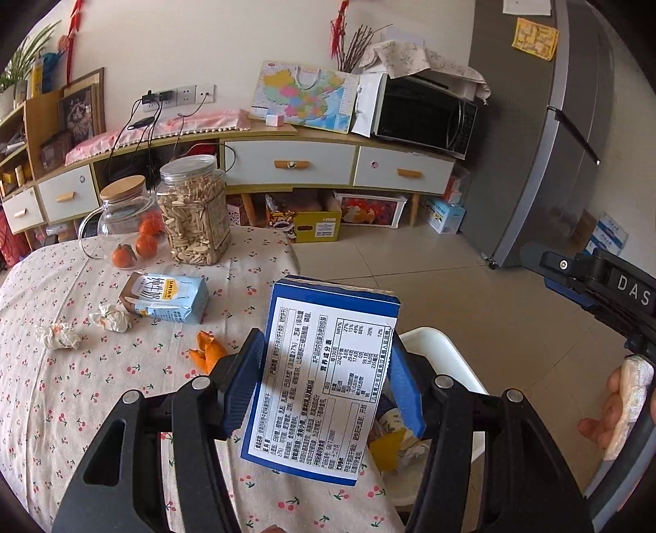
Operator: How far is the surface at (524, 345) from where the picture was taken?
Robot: 26.5 inches
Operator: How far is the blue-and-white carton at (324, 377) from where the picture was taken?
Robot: 4.0 inches
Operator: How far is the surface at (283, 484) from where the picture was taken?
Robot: 6.2 inches
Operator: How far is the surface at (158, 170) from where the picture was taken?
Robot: 30.8 inches
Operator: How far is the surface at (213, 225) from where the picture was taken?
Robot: 13.0 inches
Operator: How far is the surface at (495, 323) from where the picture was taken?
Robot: 29.6 inches
